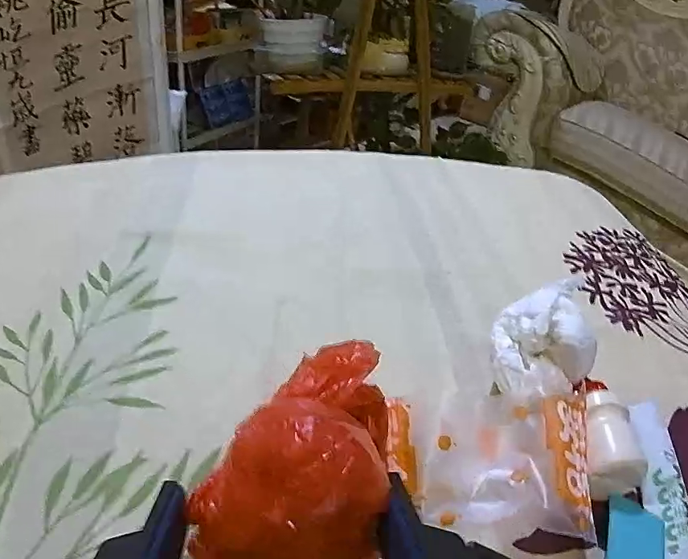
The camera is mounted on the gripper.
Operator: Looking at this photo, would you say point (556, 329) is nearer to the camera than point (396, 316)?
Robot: yes
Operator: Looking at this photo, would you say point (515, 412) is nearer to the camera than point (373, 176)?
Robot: yes
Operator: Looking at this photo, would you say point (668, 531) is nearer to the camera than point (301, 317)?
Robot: yes
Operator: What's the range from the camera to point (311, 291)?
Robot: 8.4 in
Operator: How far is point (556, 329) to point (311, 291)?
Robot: 4.1 in
